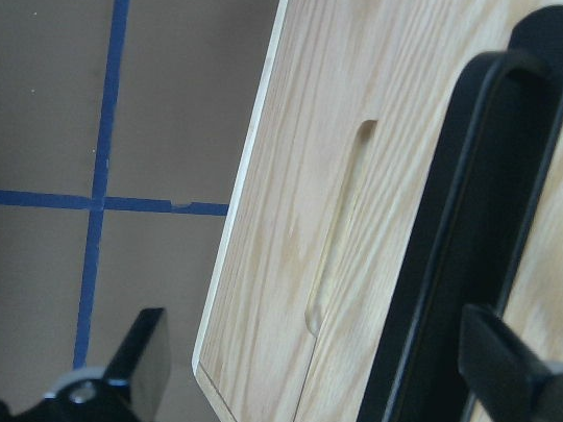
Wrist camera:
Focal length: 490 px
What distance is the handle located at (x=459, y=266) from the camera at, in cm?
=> 16.8 cm
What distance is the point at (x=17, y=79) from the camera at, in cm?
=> 31.6 cm
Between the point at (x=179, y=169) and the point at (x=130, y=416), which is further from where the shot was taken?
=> The point at (x=179, y=169)
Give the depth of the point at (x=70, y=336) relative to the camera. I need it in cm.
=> 37.3 cm
